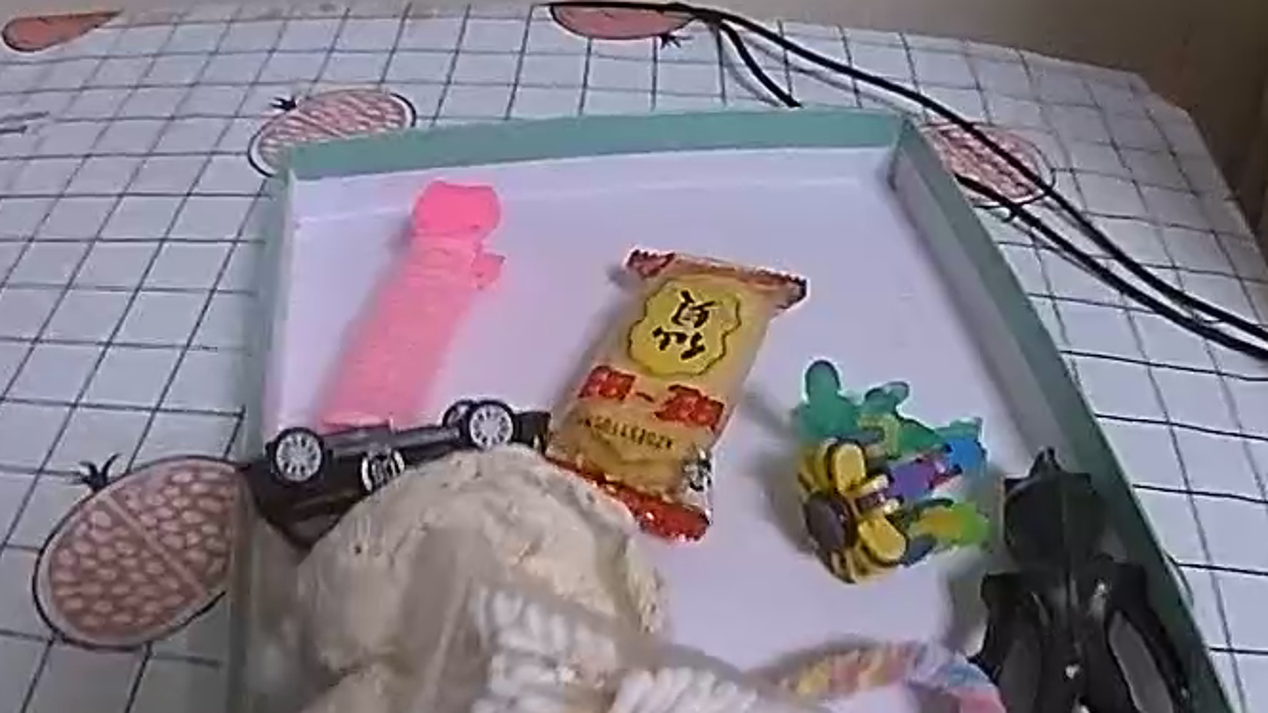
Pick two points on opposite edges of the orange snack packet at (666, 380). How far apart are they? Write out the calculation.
Real span ≈ 4.1 cm
Edge pixels: (595, 350), (732, 408)
Span in the image = √((732 − 595)² + (408 − 350)²) = 149 px
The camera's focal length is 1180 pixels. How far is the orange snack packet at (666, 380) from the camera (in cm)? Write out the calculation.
Distance = focal length × real span / span in the image = 1180 × 4.1 / 149 = 32.5 cm
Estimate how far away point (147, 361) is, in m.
0.37
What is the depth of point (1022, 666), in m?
0.26
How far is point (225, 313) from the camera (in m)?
0.38
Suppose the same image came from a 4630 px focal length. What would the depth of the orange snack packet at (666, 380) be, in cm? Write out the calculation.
Distance = focal length × real span / span in the image = 4630 × 4.1 / 149 = 127.4 cm
